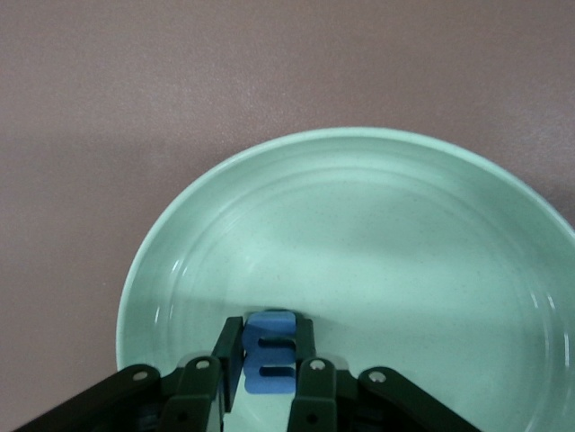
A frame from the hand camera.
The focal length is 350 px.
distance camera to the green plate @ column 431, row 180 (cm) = 13.8
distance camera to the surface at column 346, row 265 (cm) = 15.6
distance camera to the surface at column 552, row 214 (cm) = 11.7
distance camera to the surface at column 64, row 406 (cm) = 9.6
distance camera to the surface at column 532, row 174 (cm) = 14.4
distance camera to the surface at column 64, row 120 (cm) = 16.8
